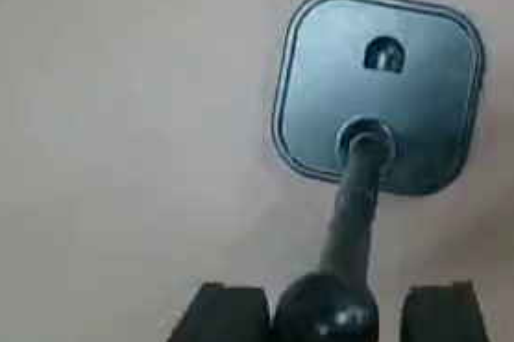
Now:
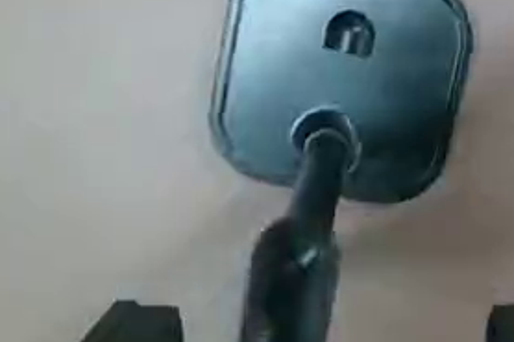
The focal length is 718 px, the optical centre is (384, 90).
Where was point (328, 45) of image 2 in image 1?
[366, 65]
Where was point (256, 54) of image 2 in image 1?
[307, 74]
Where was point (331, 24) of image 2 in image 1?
[369, 48]
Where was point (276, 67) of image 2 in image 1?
[325, 84]
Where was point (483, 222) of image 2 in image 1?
[500, 211]
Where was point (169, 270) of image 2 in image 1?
[238, 256]
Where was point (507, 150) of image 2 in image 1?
out of view
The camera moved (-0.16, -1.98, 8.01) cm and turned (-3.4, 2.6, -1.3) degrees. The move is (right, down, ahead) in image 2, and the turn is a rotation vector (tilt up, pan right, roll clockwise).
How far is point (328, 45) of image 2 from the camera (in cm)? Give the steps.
Match in image 1: (366, 65)
Lens distortion: small
Without the rotation = (366, 65) rotated by (3.4, -2.6, 1.3) degrees = (334, 21)
Disparity in y = 21 − 45 = -24 px
Pixels from centre = 21 − 90 = -69 px
Depth = (focal length × move down − pixels from centre × move ahead) ÷ disparity = (718 × (-1.98) − (-69) × 8.01) ÷ (-24) = (-1421.64 − (-552.69)) ÷ (-24) = -868.95 ÷ (-24) = 36.2 cm
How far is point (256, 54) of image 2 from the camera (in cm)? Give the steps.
Match in image 1: (307, 74)
Lens distortion: small
Without the rotation = (307, 74) rotated by (3.4, -2.6, 1.3) degrees = (274, 29)
Disparity in y = 29 − 54 = -25 px
Pixels from centre = 29 − 90 = -61 px
Depth = (focal length × move down − pixels from centre × move ahead) ÷ disparity = (718 × (-1.98) − (-61) × 8.01) ÷ (-25) = (-1421.64 − (-488.61)) ÷ (-25) = -933.03 ÷ (-25) = 37.3 cm
